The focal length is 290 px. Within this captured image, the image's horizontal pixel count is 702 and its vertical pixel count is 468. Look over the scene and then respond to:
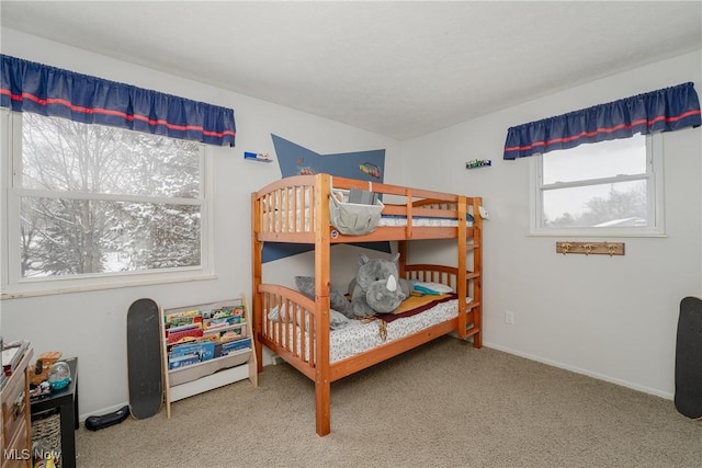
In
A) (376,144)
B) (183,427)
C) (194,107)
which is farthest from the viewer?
(376,144)

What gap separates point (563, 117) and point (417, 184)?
66.5 inches

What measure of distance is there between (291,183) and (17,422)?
1753mm

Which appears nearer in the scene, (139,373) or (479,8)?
(479,8)

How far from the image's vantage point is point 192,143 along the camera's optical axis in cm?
252

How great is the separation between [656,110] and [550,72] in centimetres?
78

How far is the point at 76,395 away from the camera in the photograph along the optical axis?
6.46 ft

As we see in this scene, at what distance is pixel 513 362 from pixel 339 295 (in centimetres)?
185

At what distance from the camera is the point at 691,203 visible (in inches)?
82.9

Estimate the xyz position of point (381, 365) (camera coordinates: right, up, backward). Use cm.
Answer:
(29, -126, -280)

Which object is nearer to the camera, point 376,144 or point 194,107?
point 194,107

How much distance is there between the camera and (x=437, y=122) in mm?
3424

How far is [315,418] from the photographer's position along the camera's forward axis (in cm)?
203

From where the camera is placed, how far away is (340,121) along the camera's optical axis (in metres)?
3.42

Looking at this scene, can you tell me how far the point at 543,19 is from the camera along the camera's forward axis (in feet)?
5.79

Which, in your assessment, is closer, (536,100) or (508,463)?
(508,463)

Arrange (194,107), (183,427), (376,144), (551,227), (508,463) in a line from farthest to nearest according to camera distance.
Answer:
(376,144)
(551,227)
(194,107)
(183,427)
(508,463)

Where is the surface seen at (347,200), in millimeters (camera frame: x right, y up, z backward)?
(-26, 233, -2006)

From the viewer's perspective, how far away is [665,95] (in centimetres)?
215

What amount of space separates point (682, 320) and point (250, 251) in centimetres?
339

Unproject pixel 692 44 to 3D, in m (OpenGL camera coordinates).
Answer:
(2.36, 1.31, -2.02)

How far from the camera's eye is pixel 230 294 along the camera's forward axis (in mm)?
2656

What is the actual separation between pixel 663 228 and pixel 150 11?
12.3 feet
